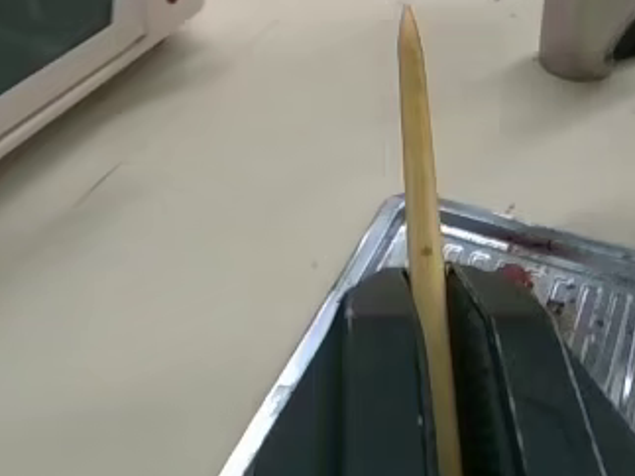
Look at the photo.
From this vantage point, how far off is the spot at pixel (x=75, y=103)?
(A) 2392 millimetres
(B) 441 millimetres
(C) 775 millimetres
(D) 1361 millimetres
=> B
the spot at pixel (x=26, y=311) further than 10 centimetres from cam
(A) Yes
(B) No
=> A
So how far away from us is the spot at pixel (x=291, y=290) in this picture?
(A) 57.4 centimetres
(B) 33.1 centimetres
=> B
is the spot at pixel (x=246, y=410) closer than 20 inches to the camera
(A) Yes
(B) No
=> A
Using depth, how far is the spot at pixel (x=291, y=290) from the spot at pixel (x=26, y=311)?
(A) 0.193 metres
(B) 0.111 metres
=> B
